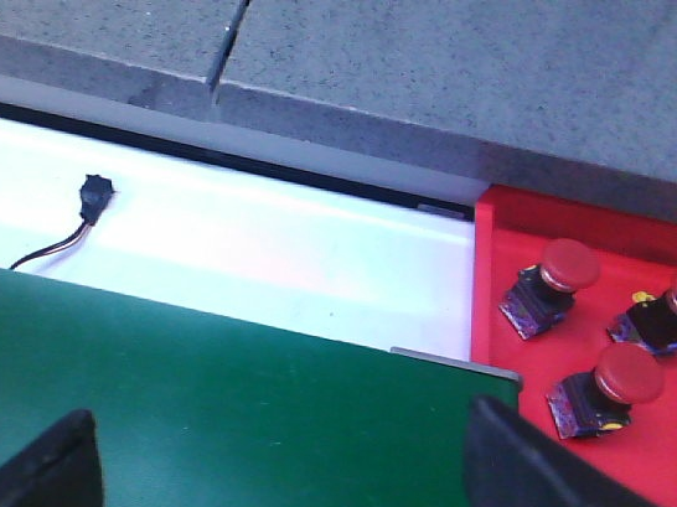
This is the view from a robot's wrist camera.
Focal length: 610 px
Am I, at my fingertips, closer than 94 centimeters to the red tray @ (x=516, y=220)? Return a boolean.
true
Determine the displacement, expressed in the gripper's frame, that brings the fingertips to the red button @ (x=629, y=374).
right 20.1 centimeters; down 10.2 centimeters; forward 21.1 centimeters
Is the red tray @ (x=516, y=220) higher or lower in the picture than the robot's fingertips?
higher
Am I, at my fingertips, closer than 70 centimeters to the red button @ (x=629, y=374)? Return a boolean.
true
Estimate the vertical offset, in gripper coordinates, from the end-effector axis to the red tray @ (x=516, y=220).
down 5.2 centimeters
